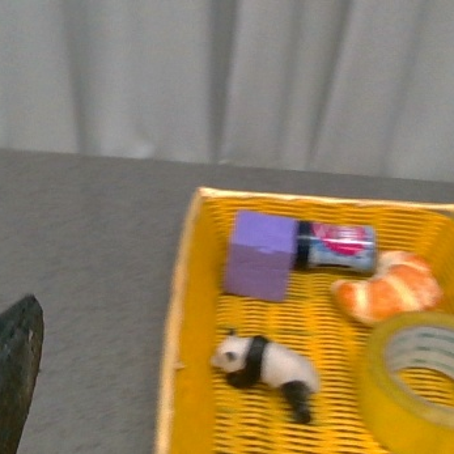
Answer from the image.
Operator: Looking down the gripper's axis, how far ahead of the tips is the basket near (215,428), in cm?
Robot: 17.2cm
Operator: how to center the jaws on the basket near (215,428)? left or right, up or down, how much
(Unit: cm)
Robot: 0.3cm to the left and 25.5cm down
